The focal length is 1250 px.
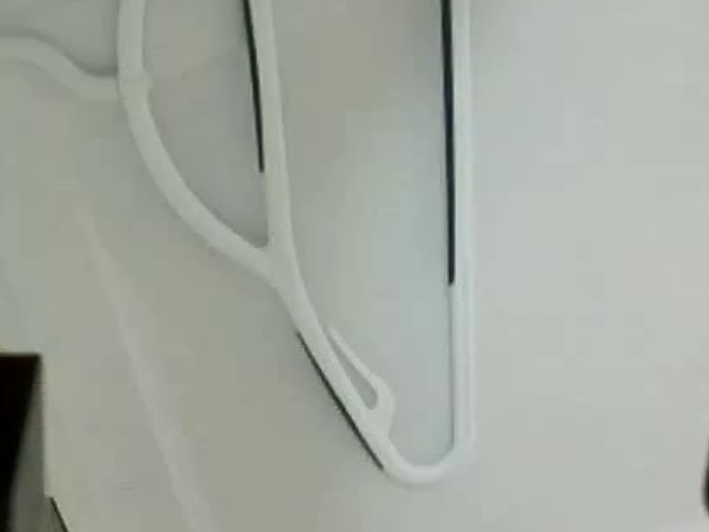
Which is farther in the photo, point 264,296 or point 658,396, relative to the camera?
point 658,396

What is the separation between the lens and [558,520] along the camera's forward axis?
0.618 metres

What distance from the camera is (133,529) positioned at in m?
0.564

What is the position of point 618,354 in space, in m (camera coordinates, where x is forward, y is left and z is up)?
(0.591, -0.115, -0.040)

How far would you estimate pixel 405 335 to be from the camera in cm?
55.9

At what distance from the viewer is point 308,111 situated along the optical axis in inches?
19.76

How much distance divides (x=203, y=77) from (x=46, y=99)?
0.062 metres

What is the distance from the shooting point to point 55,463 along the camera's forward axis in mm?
541

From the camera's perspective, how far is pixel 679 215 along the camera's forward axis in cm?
56.9

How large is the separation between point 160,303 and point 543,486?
20.9cm

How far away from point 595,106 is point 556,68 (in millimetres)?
25

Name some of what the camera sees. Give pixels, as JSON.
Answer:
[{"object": "hanger", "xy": [277, 245]}]

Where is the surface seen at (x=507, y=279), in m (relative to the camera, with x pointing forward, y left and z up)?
(0.560, -0.064, -0.006)

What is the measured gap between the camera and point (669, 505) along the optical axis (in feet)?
2.061

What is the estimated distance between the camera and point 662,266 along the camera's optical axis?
0.577m

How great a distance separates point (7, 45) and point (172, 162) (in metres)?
0.083

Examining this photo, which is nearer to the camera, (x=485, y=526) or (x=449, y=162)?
(x=449, y=162)

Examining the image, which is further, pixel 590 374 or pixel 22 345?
pixel 590 374
